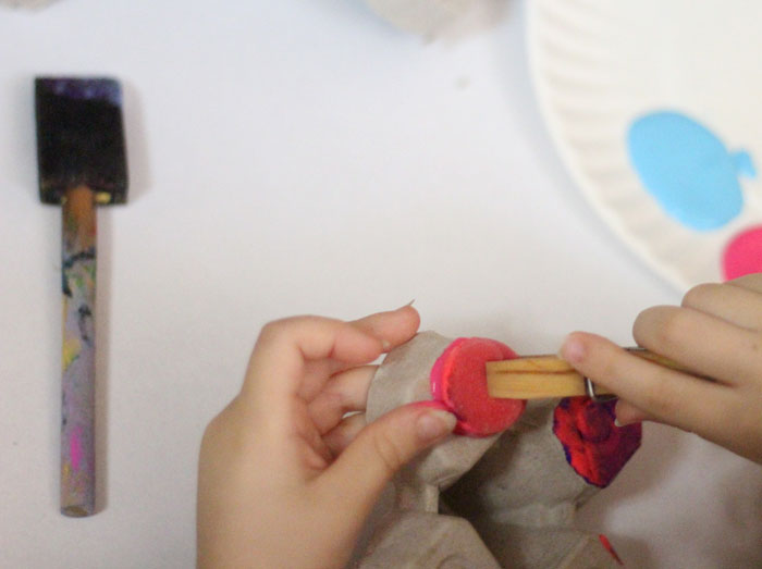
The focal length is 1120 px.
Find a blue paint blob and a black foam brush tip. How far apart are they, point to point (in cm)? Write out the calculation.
Blue paint blob: at (688, 169), depth ~ 40.4 cm
Black foam brush tip: at (81, 137), depth ~ 36.9 cm
Gap in the image plane ~ 21.0 cm
Depth gap = 40.4 - 36.9 = 3.5 cm
Total distance = sqrt(gap in the image plane**2 + depth gap**2) = sqrt(21.0**2 + 3.5**2) = 21.3 cm
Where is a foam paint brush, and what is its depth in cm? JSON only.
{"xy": [77, 192], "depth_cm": 36.7}
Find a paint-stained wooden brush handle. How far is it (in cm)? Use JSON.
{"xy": [77, 356], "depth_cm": 35.1}
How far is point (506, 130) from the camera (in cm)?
41.5
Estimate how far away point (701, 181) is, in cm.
40.4
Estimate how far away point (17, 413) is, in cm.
35.3
